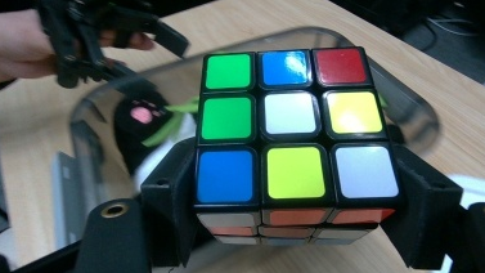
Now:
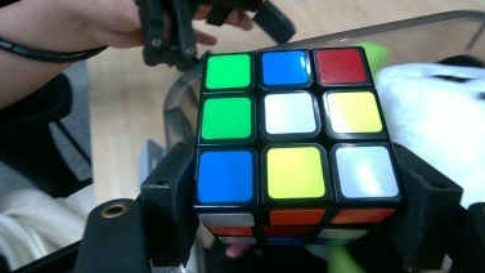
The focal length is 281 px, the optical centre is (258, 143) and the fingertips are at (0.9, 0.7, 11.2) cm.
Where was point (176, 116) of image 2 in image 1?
[82, 127]
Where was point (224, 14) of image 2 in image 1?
[126, 37]
